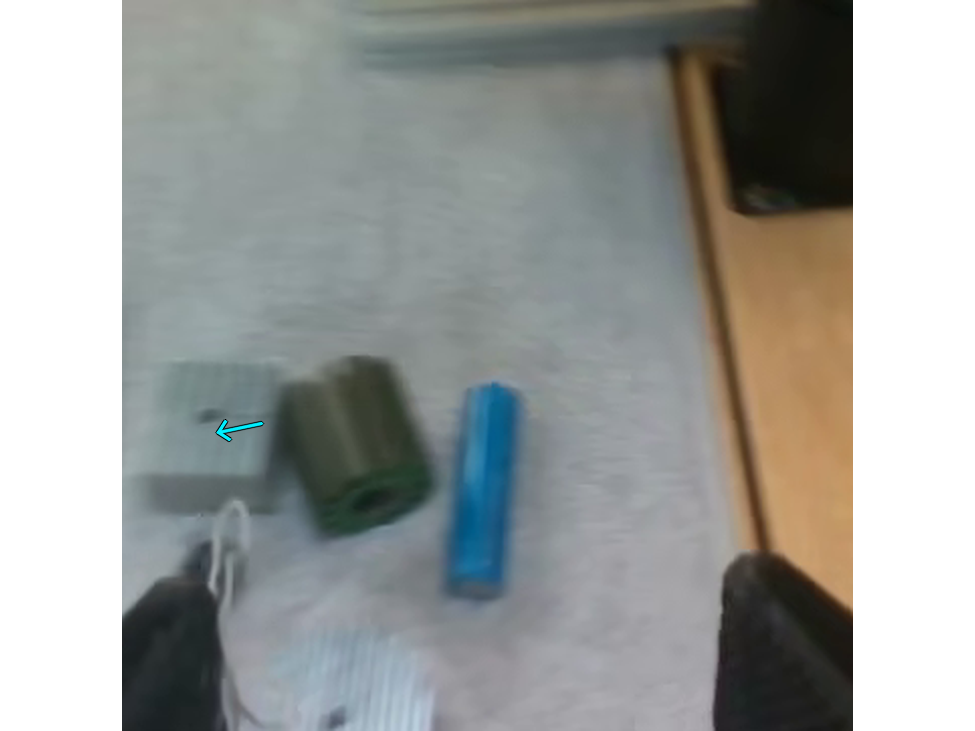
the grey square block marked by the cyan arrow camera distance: 36.4 centimetres
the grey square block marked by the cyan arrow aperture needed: 3.9 centimetres
